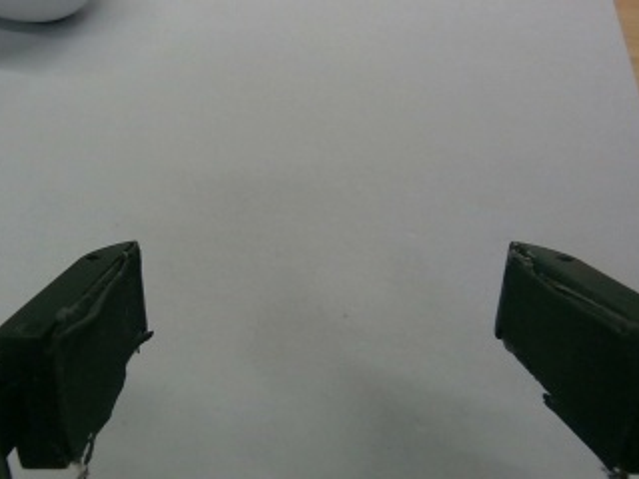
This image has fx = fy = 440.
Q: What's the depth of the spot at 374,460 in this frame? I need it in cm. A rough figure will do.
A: The camera is 13 centimetres from the spot at 374,460.
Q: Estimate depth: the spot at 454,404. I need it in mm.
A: Somewhere near 137 millimetres.
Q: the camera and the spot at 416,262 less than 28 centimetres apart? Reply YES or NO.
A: YES
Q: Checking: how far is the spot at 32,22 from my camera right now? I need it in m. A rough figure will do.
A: It's 0.23 metres away.
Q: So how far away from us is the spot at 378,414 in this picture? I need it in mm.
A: Estimated at 133 millimetres.
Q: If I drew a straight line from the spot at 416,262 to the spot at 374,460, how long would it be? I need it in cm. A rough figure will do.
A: Around 7 centimetres, point to point.
